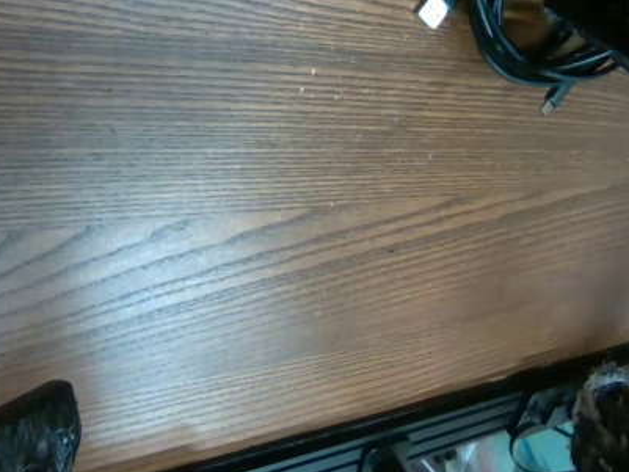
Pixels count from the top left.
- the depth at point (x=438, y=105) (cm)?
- Somewhere near 29.4 cm.
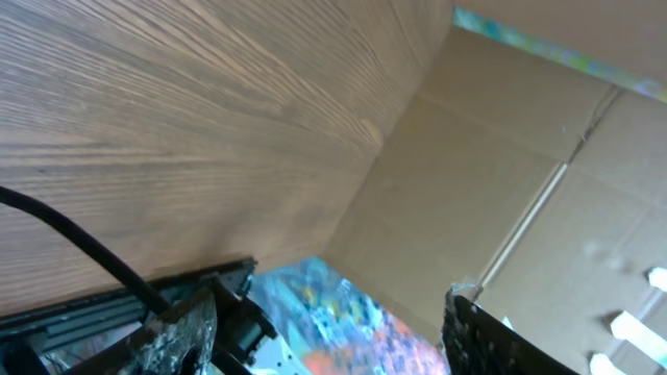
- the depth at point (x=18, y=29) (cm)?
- Somewhere near 23.8 cm.
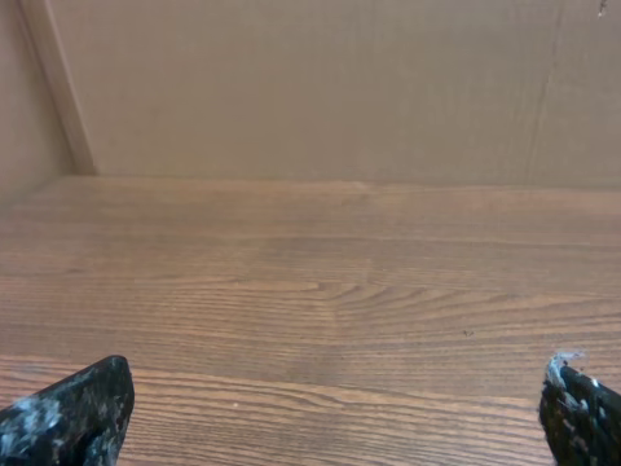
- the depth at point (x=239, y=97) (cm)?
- Somewhere near 60.4 cm.
